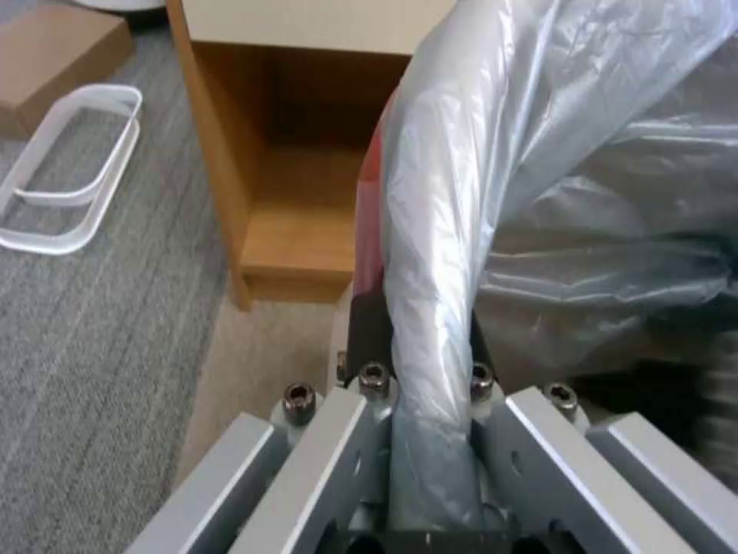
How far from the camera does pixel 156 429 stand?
42.8 centimetres

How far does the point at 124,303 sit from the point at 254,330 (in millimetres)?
184

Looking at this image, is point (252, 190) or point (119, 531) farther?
point (252, 190)

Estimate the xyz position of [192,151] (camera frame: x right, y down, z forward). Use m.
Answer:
(-0.320, -0.171, 0.677)

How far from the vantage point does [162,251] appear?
0.56 metres

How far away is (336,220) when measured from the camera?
51.3 centimetres

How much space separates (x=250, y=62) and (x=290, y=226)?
167 mm

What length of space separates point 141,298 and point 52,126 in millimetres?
371

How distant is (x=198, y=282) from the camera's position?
0.53m

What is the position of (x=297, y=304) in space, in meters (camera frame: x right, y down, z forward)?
(-0.099, 0.028, 0.519)

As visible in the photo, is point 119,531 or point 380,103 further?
point 380,103

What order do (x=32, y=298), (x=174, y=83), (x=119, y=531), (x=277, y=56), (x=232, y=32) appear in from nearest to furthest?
(x=232, y=32)
(x=119, y=531)
(x=32, y=298)
(x=277, y=56)
(x=174, y=83)

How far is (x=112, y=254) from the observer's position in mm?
550

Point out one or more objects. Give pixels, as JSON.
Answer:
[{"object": "trash can", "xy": [367, 231]}]

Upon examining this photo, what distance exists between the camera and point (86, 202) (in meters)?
0.60

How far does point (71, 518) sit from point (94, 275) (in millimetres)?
254

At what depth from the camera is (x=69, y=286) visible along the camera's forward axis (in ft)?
1.70

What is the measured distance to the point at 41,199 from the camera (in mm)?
587
